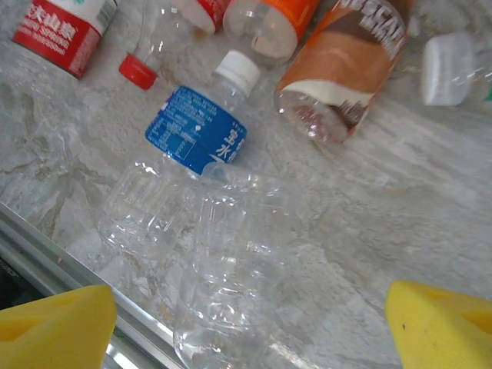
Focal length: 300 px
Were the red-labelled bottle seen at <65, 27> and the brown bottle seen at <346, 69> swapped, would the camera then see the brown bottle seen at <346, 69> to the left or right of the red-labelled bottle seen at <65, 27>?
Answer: left
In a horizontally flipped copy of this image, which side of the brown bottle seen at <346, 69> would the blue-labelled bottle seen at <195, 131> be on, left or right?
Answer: right
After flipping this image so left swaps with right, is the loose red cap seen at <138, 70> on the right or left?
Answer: right
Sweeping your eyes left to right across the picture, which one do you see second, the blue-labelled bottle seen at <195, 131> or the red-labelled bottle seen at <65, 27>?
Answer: the blue-labelled bottle
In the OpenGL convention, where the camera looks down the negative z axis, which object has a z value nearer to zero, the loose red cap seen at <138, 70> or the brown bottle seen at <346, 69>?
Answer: the brown bottle
